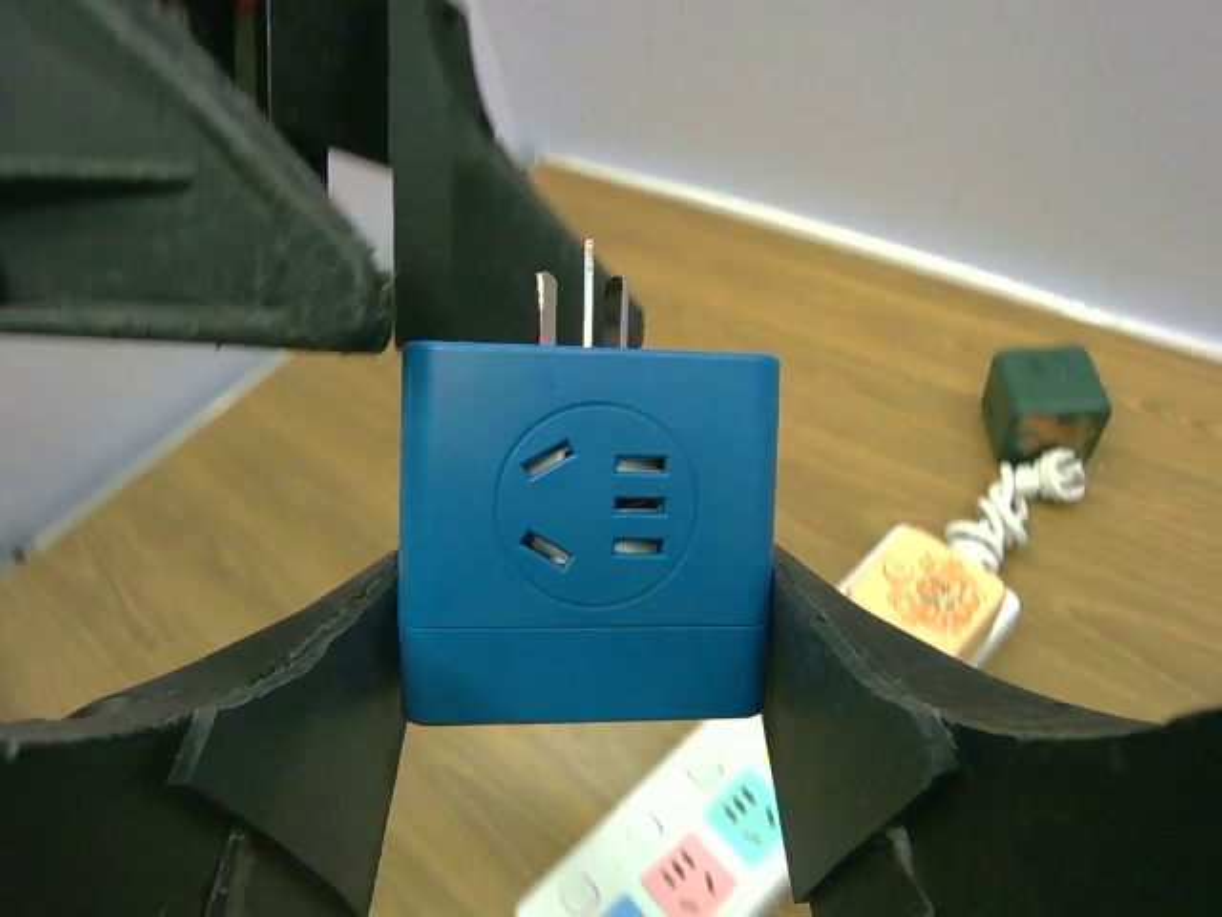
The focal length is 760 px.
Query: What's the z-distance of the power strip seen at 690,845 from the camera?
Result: ~0.358 meters.
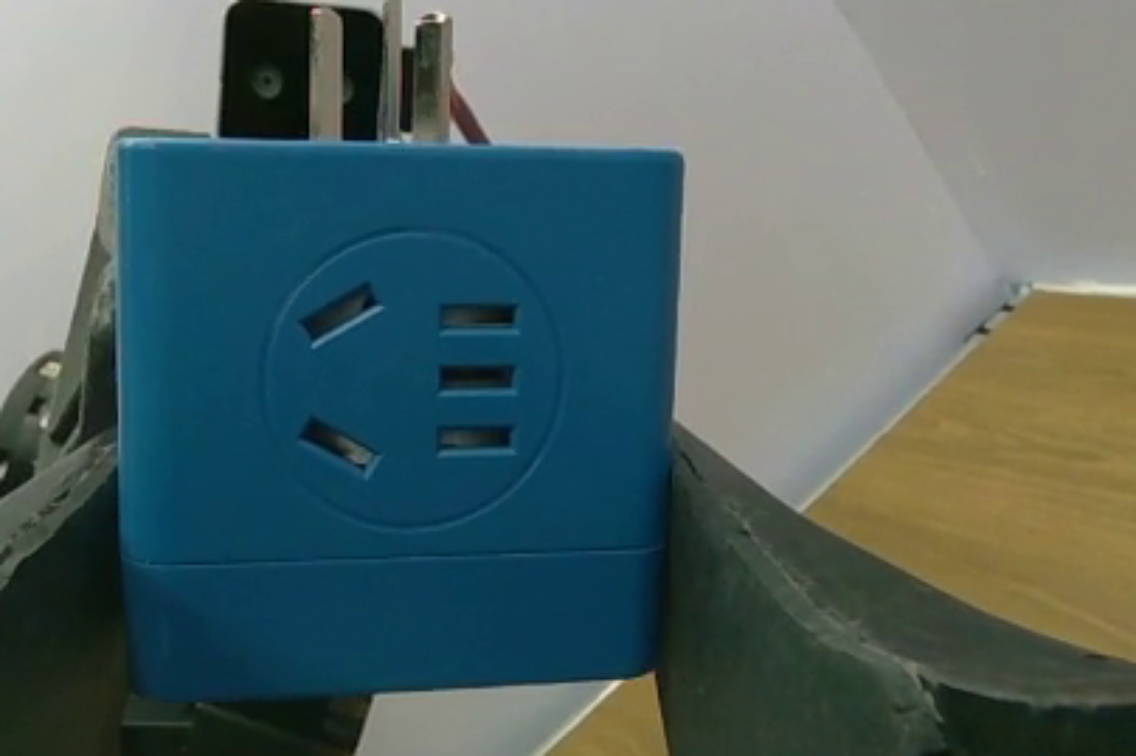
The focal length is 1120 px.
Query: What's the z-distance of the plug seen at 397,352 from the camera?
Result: ~0.116 meters.
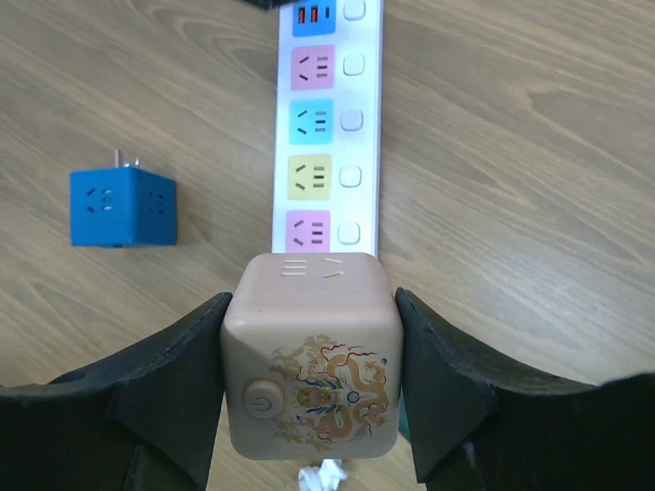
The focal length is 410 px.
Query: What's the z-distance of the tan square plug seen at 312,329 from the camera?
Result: ~0.115 meters.
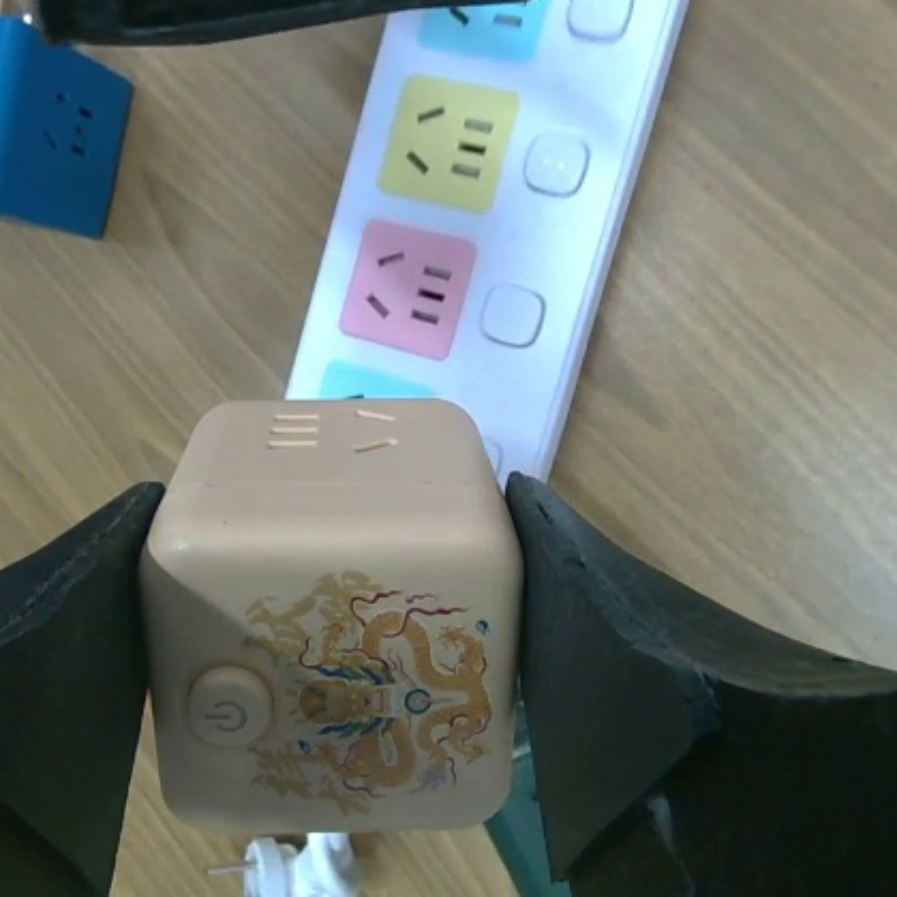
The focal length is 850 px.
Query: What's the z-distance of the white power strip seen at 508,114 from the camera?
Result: ~0.226 meters.
